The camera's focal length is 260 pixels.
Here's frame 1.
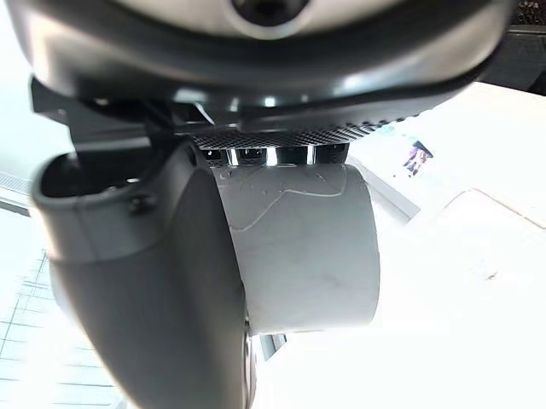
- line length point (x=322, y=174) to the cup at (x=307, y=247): 2.9 cm
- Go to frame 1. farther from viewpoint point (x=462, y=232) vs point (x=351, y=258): point (x=462, y=232)
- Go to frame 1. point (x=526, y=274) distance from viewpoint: 68.5 cm
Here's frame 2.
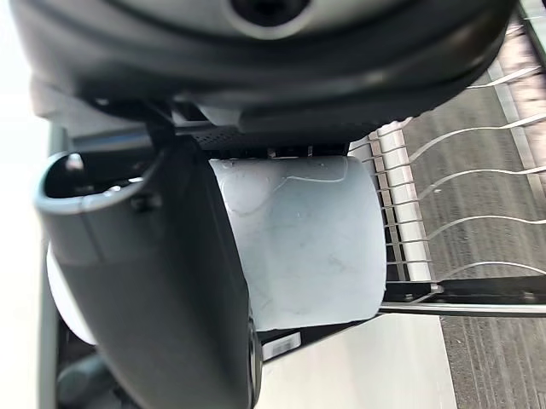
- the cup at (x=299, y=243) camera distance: 9.0 cm
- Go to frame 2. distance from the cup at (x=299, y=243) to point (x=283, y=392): 26.5 cm
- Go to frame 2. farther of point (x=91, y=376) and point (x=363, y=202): point (x=91, y=376)
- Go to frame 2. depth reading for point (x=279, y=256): 8.9 cm
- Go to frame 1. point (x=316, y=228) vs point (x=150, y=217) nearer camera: point (x=150, y=217)
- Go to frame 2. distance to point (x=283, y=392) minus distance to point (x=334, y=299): 18.4 cm
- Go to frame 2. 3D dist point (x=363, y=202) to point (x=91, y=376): 18.7 cm
